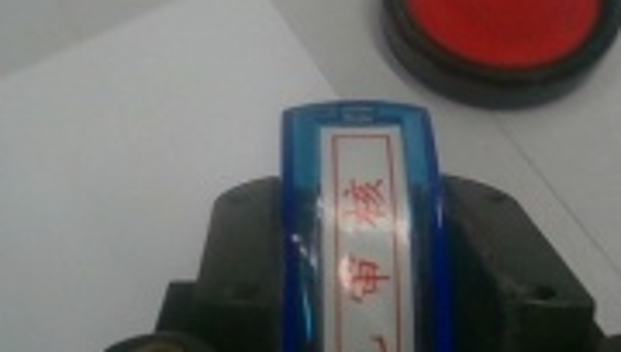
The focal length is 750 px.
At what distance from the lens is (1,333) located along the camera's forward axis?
0.187 metres

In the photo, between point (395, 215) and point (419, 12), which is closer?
point (395, 215)

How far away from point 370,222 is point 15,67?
0.171m

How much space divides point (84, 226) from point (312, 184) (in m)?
0.126

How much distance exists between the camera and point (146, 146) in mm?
211

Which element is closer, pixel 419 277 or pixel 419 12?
pixel 419 277

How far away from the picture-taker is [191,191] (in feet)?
0.672

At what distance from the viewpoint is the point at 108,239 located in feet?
0.652

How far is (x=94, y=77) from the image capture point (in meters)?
0.223

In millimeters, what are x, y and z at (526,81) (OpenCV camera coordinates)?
(58, -26, 205)

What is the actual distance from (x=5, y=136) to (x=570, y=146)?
0.160 meters

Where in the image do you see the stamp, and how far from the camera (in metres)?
(363,288), 0.086 metres

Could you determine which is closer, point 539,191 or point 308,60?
point 539,191

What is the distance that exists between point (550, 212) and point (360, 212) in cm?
12.6

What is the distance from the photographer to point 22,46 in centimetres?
22.8

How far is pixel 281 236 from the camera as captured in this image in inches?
3.54

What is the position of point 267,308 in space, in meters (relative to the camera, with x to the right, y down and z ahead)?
(-0.004, 0.013, 0.074)

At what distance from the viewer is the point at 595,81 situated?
0.220m
